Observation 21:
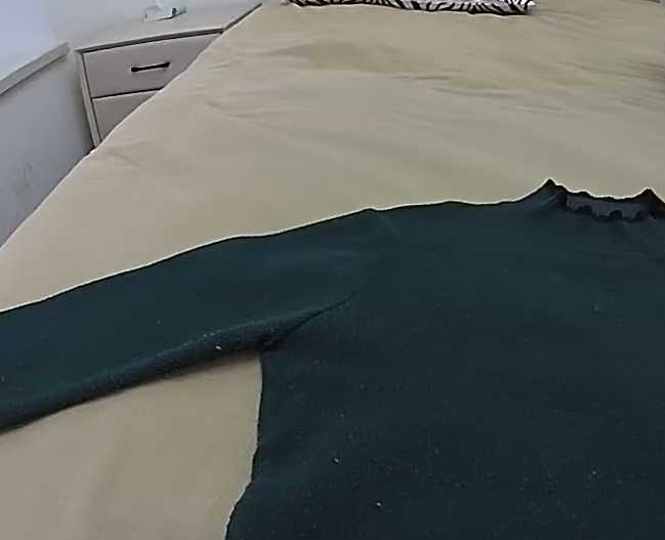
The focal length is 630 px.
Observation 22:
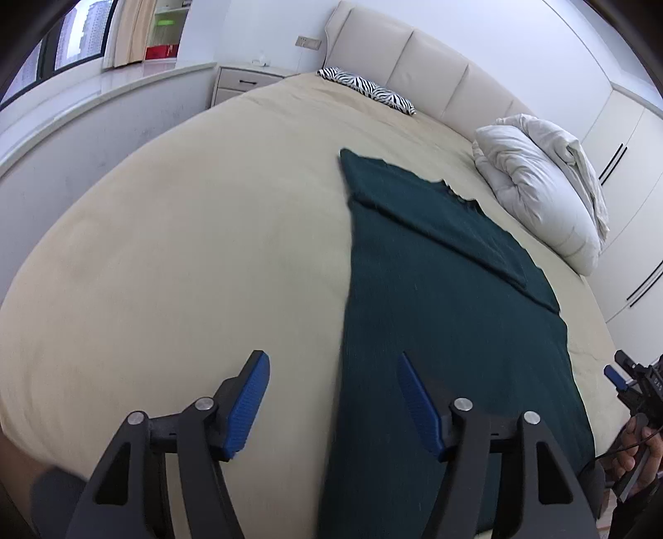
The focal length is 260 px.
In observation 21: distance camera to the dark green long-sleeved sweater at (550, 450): 27.6 cm
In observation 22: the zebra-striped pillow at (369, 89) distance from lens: 105.3 cm
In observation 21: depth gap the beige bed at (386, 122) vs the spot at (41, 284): 22.9 cm
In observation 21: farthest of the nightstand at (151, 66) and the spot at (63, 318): the nightstand at (151, 66)
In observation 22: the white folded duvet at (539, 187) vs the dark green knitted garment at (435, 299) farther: the white folded duvet
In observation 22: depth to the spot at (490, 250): 33.9 cm
